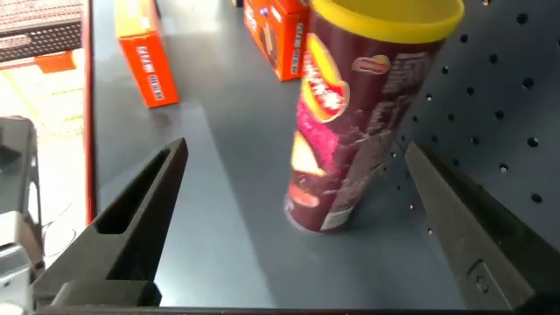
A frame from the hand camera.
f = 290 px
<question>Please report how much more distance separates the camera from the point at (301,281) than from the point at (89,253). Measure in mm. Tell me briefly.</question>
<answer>Approximately 184 mm.</answer>
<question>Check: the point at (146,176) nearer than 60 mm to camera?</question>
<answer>no</answer>
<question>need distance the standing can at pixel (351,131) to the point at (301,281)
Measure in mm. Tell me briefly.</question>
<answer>About 157 mm apart.</answer>
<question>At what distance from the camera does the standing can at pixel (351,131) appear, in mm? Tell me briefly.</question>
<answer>157 mm or so.</answer>
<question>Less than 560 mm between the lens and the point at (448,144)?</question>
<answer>yes</answer>
